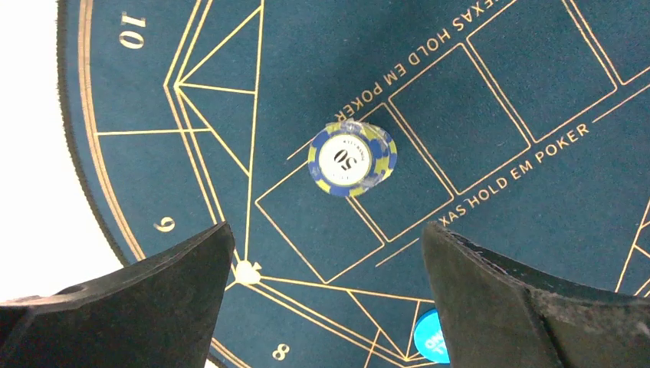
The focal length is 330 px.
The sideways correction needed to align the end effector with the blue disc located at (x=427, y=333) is 8.2 cm to the right.
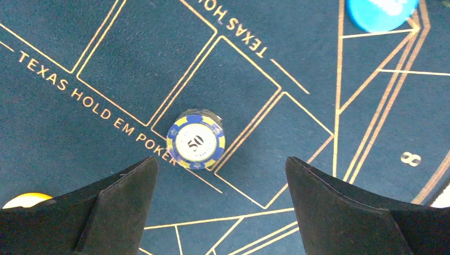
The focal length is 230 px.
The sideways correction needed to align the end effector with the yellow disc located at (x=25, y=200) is 15.8 cm to the left.
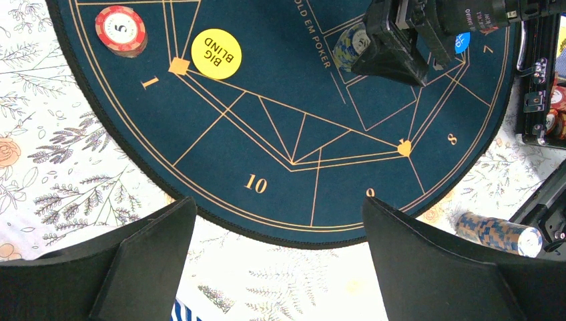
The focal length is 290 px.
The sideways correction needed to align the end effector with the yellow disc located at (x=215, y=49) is 6.9 cm to the left.
